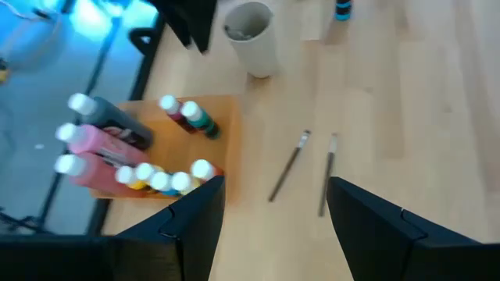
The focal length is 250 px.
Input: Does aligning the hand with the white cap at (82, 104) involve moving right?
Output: No
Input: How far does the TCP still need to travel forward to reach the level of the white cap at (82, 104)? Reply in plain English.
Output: Along where the gripper points, the separation between its tips and the white cap at (82, 104) is 11.0in.
